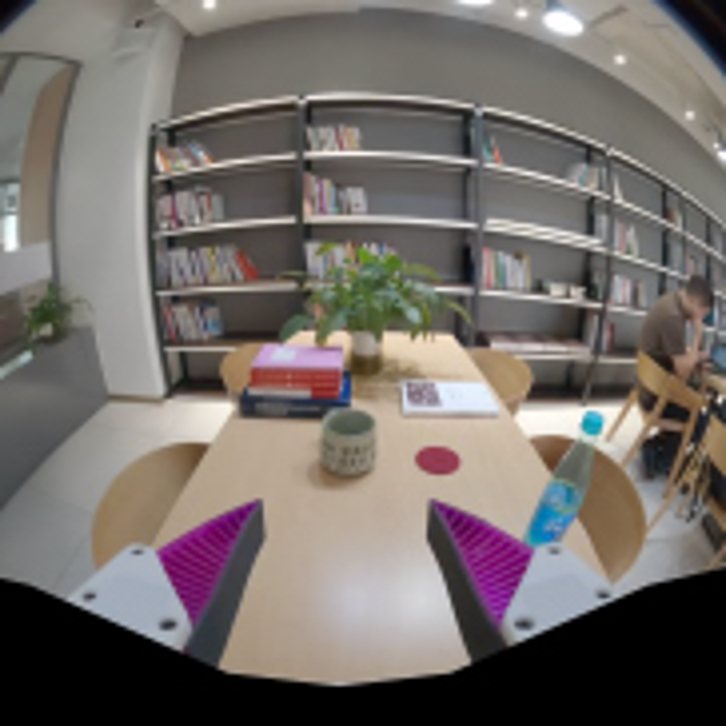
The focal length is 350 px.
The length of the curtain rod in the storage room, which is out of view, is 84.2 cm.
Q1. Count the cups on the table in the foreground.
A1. There is one cup on the table.

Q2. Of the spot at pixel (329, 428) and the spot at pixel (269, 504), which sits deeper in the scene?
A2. spot at pixel (329, 428)

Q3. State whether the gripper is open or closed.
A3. It is open.

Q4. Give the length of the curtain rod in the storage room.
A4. 84.2 cm

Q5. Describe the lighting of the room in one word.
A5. Bright

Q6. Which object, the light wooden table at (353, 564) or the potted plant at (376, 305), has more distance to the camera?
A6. potted plant

